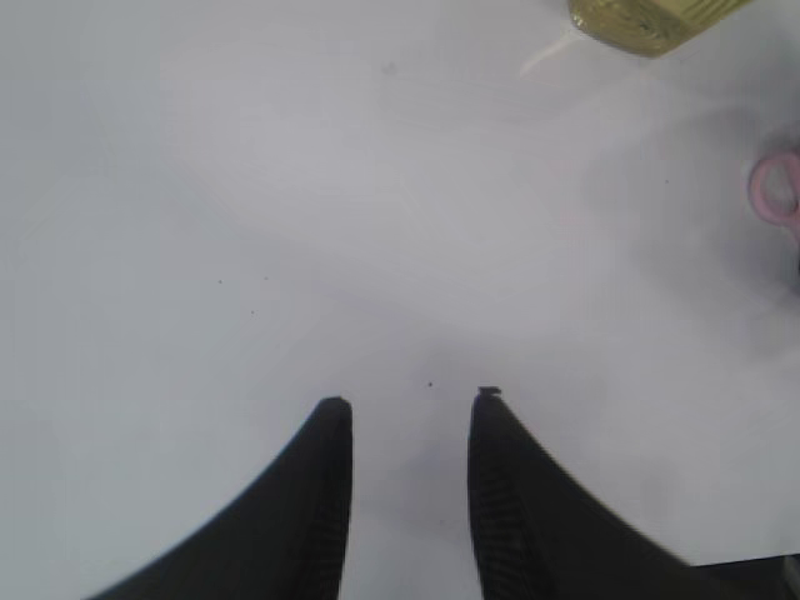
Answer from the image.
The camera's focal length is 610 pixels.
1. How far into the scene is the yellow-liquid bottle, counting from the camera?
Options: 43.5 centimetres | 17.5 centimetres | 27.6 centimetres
27.6 centimetres
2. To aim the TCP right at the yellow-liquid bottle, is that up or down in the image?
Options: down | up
up
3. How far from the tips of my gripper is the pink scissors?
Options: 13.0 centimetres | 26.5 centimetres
26.5 centimetres
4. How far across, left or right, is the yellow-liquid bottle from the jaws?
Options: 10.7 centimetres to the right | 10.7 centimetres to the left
10.7 centimetres to the right
